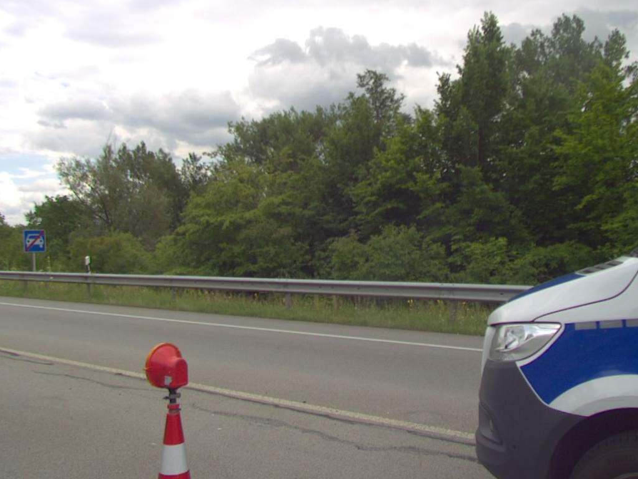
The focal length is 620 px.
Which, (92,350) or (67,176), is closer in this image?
(92,350)

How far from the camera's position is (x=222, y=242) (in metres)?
23.3

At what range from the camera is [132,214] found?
165 feet

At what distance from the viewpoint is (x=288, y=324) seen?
1222 centimetres

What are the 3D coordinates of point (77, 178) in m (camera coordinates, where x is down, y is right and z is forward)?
(-4.78, -19.55, 50.48)

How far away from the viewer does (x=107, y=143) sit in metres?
53.4

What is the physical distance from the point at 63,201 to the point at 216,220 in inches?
1300

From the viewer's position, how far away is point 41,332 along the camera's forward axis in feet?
37.9

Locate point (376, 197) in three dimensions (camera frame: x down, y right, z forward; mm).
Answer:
(-1258, 1779, 19242)

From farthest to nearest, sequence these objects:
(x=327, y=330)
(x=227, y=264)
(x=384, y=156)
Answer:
(x=227, y=264)
(x=384, y=156)
(x=327, y=330)

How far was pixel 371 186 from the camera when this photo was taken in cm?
2033

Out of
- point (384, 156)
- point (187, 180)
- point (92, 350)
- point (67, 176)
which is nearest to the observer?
point (92, 350)

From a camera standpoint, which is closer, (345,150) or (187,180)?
(345,150)

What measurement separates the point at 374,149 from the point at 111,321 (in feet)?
32.9

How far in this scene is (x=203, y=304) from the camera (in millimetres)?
16552

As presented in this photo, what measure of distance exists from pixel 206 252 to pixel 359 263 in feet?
24.6

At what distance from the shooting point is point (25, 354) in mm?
9074

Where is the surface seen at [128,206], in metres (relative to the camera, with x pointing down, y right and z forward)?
(-2.58, -15.31, 50.11)

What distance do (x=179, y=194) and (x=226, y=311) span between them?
6432cm

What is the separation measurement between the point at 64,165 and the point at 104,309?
39842 millimetres

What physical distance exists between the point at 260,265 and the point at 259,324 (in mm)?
6714

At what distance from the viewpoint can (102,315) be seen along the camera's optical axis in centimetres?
1446
